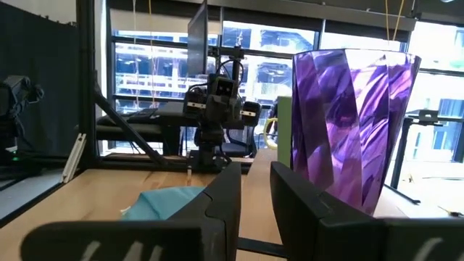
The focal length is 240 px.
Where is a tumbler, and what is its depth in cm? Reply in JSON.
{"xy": [351, 124], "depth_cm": 16.2}
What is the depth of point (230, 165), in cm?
9.9
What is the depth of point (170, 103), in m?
1.430
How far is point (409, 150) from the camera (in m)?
3.553
